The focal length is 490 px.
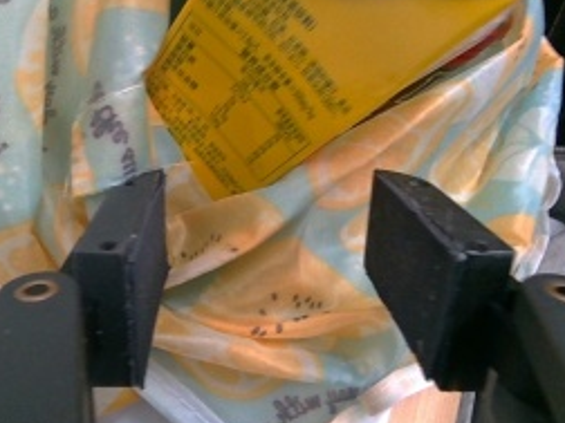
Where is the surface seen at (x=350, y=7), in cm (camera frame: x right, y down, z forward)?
(1.1, -3.4, 8.3)

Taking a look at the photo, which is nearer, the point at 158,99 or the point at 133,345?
the point at 133,345

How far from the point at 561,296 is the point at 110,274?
63 millimetres

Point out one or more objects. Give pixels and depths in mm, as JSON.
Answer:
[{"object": "yellow carton", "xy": [328, 34], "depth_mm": 87}]

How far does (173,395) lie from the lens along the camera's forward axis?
115 millimetres

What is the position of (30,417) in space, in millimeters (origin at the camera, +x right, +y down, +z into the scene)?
(-24, 20, 45)

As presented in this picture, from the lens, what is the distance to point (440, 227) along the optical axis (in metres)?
0.083

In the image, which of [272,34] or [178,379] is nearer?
[272,34]

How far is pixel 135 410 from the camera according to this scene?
125mm

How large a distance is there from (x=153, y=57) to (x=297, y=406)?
9.9cm

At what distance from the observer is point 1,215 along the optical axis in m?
0.093

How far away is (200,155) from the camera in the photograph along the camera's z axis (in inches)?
4.17

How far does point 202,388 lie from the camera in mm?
125

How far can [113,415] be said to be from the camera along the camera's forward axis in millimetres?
119

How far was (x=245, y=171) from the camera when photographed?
0.352 feet

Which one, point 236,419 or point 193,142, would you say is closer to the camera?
point 193,142

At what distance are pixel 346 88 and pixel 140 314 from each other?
5.4 centimetres
